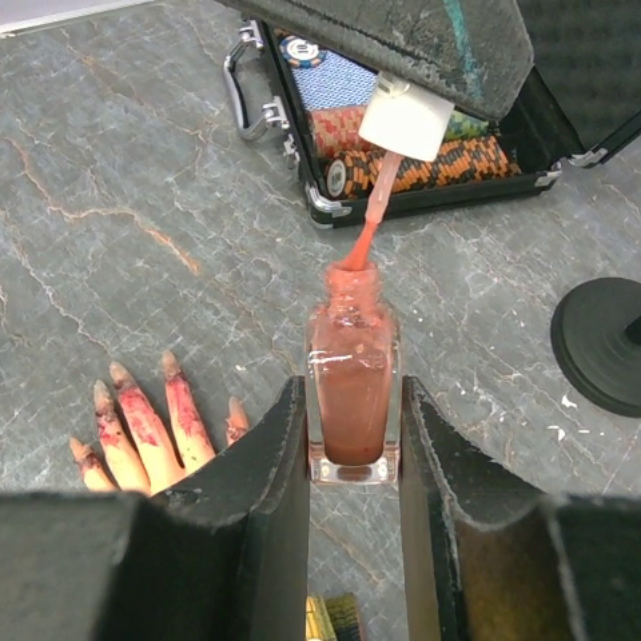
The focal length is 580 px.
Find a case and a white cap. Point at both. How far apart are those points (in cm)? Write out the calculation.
Case: pixel (628, 52), depth ≈ 44.3 cm
White cap: pixel (403, 123), depth ≈ 10.8 cm
Difference in the image plane ≈ 26.1 cm
Depth difference = 44.3 − 10.8 = 33.5 cm
Total distance = √(difference in the image plane² + depth difference²) = √(26.1² + 33.5²) = 42.5 cm
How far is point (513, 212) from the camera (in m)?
0.48
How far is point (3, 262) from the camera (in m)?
0.40
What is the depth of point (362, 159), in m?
0.42
